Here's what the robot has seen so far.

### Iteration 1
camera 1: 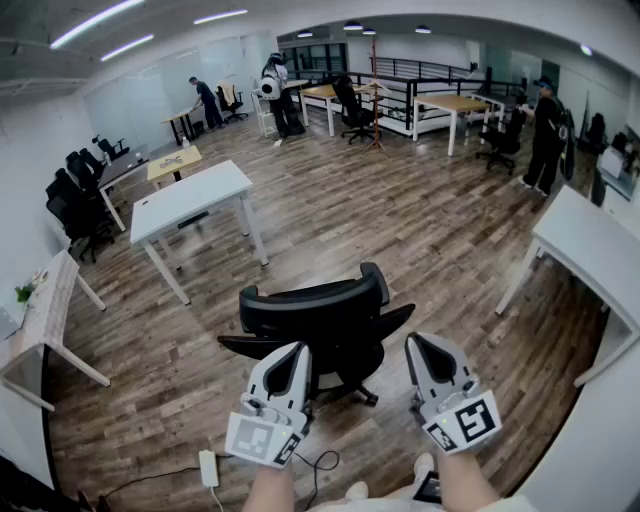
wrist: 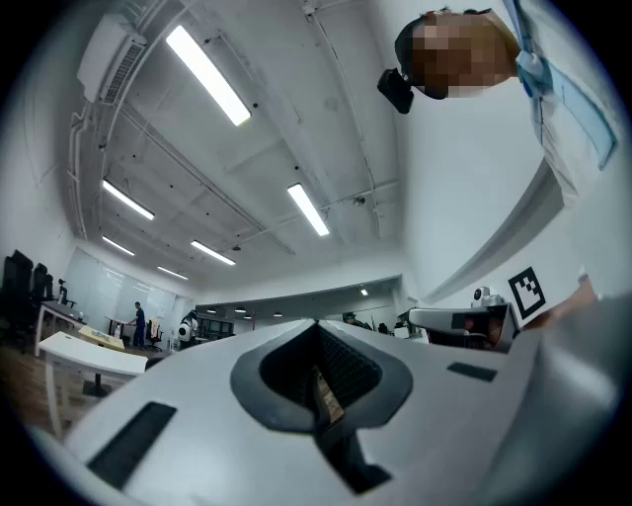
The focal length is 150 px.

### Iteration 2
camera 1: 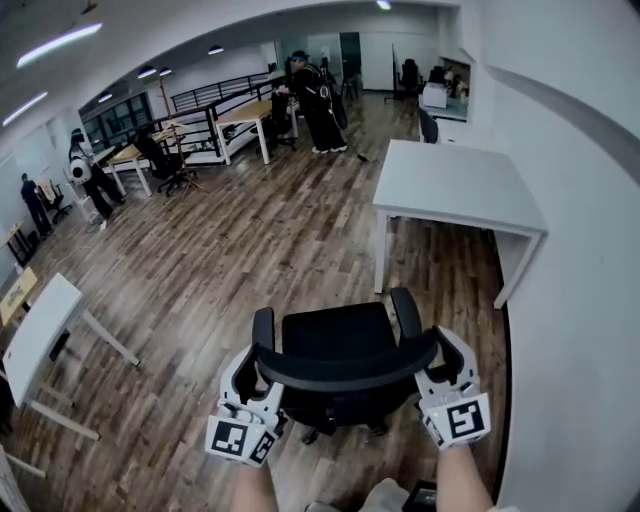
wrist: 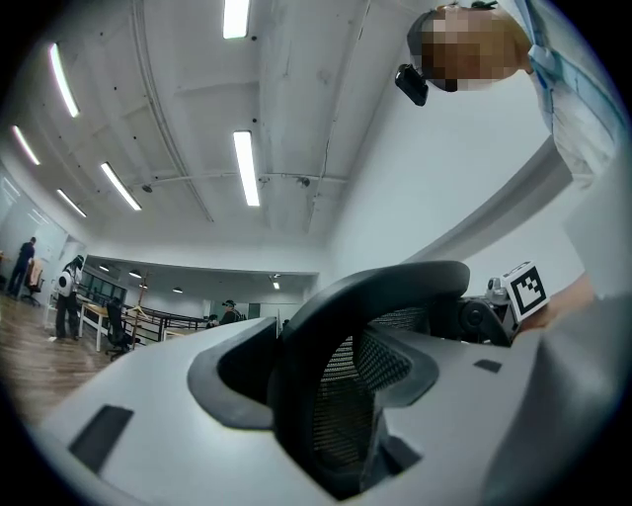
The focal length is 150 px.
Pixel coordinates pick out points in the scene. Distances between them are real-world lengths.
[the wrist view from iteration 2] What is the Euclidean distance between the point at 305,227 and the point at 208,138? 2.67 m.
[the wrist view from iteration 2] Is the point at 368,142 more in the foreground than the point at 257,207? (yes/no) Yes.
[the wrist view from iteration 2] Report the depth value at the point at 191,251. 2.95 m.
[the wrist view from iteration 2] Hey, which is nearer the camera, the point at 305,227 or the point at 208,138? The point at 208,138.
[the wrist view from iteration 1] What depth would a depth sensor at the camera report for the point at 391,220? 2.99 m.
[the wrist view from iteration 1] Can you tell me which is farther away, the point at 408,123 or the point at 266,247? The point at 266,247.
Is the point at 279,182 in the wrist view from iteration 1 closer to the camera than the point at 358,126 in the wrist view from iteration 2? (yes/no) No.
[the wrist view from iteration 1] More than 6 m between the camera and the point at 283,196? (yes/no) No.
